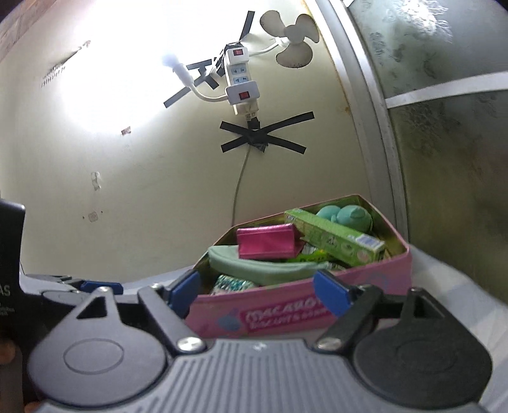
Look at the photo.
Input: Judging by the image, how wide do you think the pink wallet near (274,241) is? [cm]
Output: About 5.1 cm
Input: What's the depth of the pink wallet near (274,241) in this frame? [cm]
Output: About 36.2 cm
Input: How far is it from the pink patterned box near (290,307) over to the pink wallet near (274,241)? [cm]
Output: About 13.4 cm
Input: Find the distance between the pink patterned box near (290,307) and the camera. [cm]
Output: About 24.5 cm
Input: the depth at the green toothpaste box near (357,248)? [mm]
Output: About 316 mm
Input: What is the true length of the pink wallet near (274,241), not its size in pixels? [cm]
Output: About 10.1 cm
